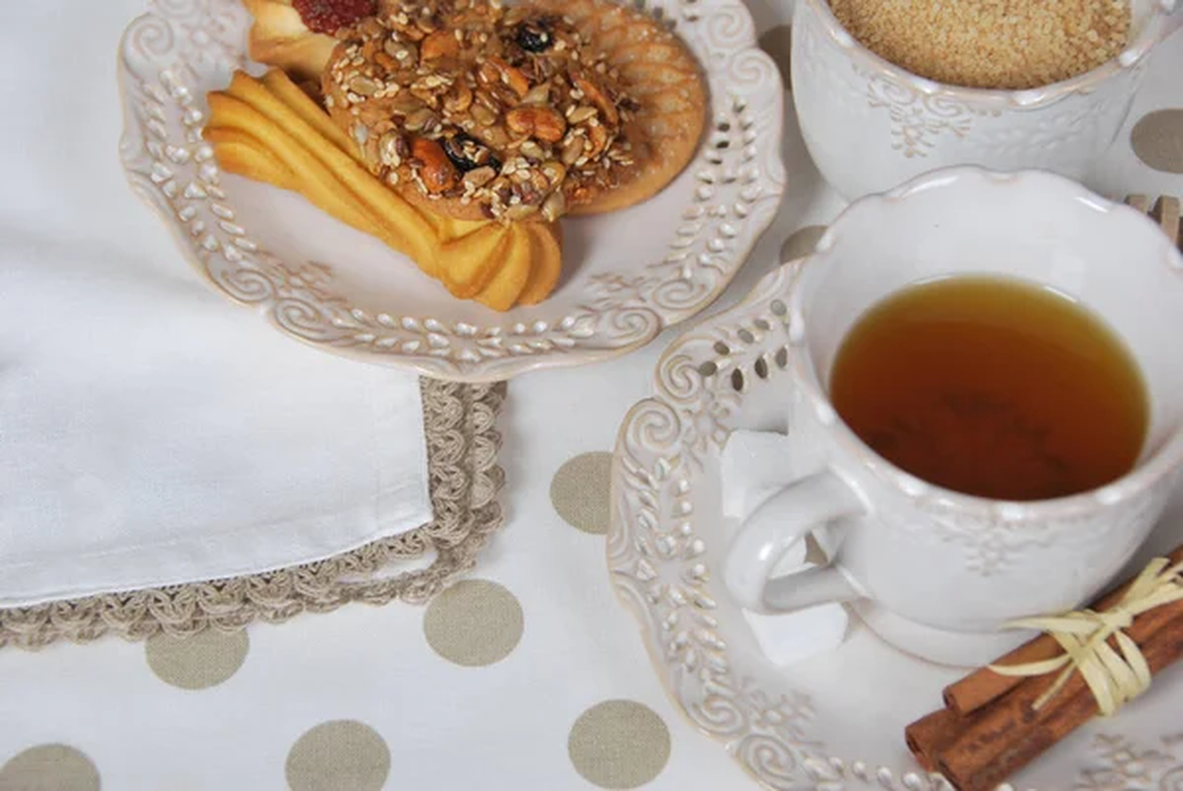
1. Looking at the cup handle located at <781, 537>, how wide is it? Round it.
Somewhere near 0.03 meters.
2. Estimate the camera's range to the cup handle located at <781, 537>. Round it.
It's 0.48 meters away.
